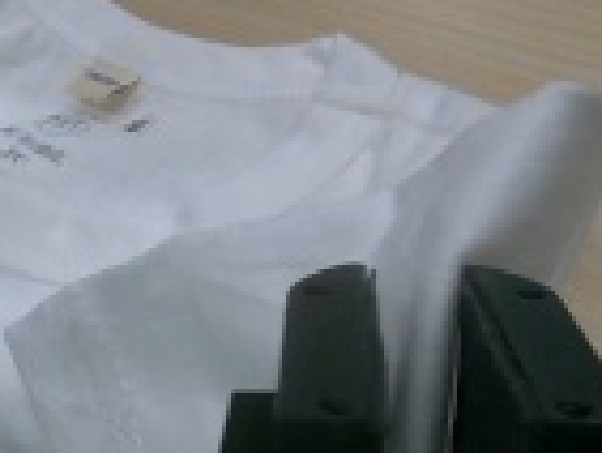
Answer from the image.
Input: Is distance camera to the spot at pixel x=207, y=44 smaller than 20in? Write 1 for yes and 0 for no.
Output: 1
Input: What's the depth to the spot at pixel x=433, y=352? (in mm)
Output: 102
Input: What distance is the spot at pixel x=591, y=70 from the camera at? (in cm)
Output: 26.7
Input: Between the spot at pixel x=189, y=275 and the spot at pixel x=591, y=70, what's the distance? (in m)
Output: 0.173
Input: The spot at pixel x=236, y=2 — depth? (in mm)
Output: 311
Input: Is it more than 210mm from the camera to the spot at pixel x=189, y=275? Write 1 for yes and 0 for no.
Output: 0
